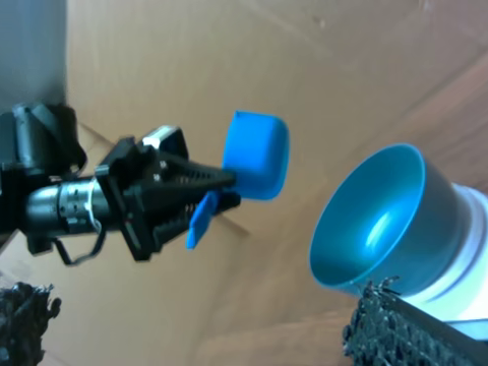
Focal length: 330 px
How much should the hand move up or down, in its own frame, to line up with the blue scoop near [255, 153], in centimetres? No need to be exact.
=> down: 3 cm
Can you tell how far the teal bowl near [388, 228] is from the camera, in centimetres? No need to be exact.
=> 38 cm
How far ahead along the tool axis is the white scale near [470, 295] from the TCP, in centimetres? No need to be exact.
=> 13 cm
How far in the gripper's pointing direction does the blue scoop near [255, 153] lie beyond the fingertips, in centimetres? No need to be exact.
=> 22 cm
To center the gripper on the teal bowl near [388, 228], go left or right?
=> right
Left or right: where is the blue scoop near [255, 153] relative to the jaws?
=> right
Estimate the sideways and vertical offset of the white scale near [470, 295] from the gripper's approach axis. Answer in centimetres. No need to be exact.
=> right: 21 cm and down: 12 cm
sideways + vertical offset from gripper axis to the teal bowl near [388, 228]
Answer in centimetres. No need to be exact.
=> right: 21 cm and down: 14 cm
